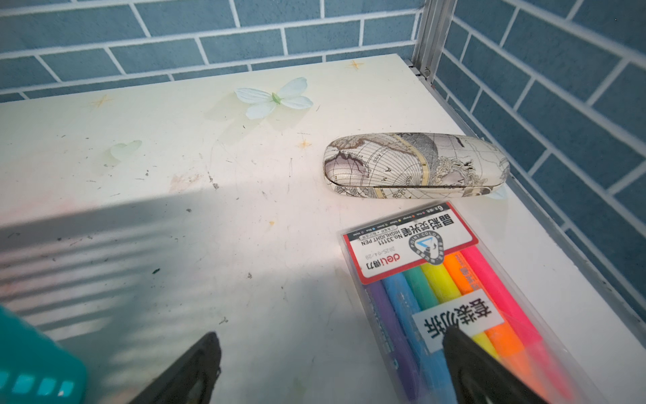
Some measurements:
Q: Let me know how far beyond the spot at (385, 239) the spot at (211, 113) sits along the viewing direction. Report lengths in inches. Reply in plain English.
A: Looks like 4.7 inches.
Q: please estimate depth for the spot at (506, 117)
Report lengths in inches. Reply in plain English.
A: Estimated at 10.8 inches.
Q: Depth ordering question: the spot at (549, 88) in front of the spot at (234, 368) relative to the camera? Yes or no?
A: no
Q: Camera distance of the spot at (525, 221)? Report lengths in inches. Reply in plain English.
A: The depth is 7.8 inches.
Q: How far would I have to move to get from the spot at (506, 117) to the spot at (234, 368) in a straight line? Report lengths in inches. Reply in plain English.
A: Close to 14.2 inches.
Q: What depth does the camera see the spot at (560, 114) at? Report lengths in inches. Reply in plain English.
A: Depth: 8.6 inches.
Q: Tell me the distance between the spot at (549, 88) and the spot at (525, 221). Report lengths in inches. Reply in plain English.
A: Approximately 5.2 inches.
Q: Please estimate how far the spot at (385, 239) lies from the spot at (560, 114). Report lengths in inches. Reply in plain English.
A: My estimate is 8.4 inches.
